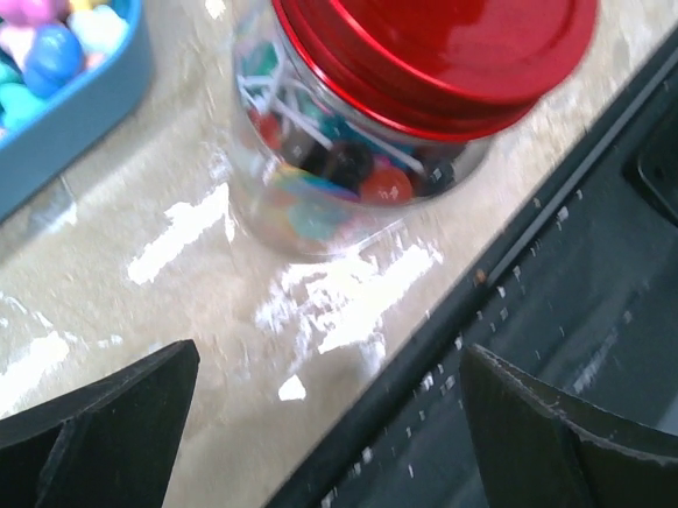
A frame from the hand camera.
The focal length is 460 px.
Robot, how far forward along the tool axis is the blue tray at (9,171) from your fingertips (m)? 0.043 metres forward.
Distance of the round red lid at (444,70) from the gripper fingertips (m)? My estimate: 0.097 metres.
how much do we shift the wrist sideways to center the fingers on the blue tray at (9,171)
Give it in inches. For the blue tray at (9,171): 4.0 inches left.
